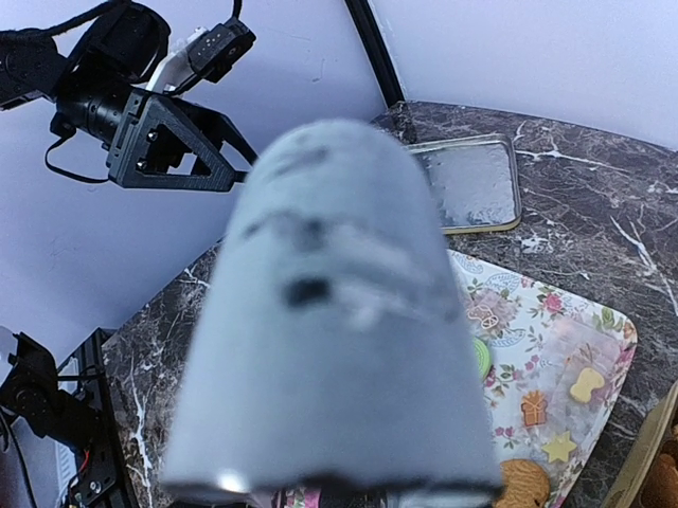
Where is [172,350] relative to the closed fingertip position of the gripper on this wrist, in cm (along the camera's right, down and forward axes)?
(-19.6, 6.7, 31.8)

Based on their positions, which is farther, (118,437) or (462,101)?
(462,101)

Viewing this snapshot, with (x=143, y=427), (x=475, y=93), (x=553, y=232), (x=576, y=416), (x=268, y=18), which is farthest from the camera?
(x=475, y=93)

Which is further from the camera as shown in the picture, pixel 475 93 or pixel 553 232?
pixel 475 93

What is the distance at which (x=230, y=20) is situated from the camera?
233mm

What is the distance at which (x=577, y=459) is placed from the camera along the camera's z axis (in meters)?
0.167

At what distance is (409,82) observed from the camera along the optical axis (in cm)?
65.4

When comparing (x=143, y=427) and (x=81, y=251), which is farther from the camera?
(x=81, y=251)

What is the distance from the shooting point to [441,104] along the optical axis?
598 mm

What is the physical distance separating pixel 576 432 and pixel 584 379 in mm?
39

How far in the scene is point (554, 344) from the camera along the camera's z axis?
23.5cm

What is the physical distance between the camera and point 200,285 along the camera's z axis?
1.592ft

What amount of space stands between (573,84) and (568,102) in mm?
32

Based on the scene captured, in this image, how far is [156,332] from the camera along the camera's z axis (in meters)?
0.450

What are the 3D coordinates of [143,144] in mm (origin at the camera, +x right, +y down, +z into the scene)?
(-119, -71, 205)

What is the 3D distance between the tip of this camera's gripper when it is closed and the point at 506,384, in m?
0.195

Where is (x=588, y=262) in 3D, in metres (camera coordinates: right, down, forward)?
(0.234, 0.007, 0.271)

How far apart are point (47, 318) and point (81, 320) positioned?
0.201 ft

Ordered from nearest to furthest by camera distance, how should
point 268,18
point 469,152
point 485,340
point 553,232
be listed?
point 485,340
point 553,232
point 469,152
point 268,18

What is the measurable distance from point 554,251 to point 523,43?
0.332m

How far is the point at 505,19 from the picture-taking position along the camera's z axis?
0.406 metres

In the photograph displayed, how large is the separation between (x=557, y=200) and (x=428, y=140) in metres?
0.236

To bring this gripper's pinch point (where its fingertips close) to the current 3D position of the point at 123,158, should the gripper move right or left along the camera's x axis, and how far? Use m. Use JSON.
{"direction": "left", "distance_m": 0.135}

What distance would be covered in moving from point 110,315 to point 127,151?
0.439 m

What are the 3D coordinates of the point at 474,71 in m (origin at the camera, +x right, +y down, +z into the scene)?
(0.241, -0.306, 0.520)

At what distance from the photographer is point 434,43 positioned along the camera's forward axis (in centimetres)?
54.1

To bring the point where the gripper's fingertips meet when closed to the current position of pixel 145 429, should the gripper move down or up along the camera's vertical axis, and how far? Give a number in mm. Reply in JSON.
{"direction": "down", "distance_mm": 141}
